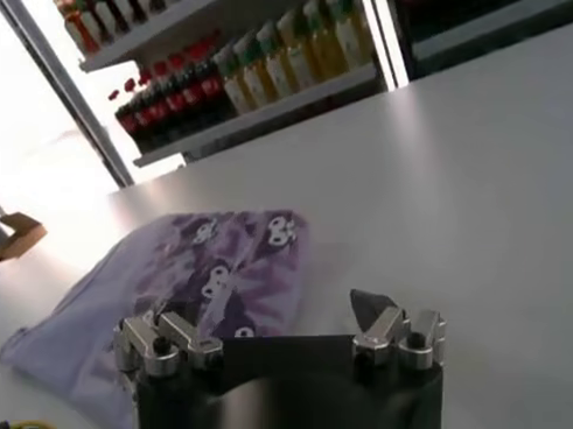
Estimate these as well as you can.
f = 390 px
1. For the point at <523, 120> and the point at <138, 215>, whose distance to the camera is larger?
The point at <138, 215>
2. does the point at <498, 363> sit closer to the lens than the point at <416, 178> does
Yes
3. Which of the point at <549, 198> and the point at <40, 294> is the camera farther from?
The point at <40, 294>
4. From the camera, how far is the point at <435, 240>?
276 millimetres
5. What's the 3D distance the point at <549, 198> to the point at <435, 240>?
76 millimetres
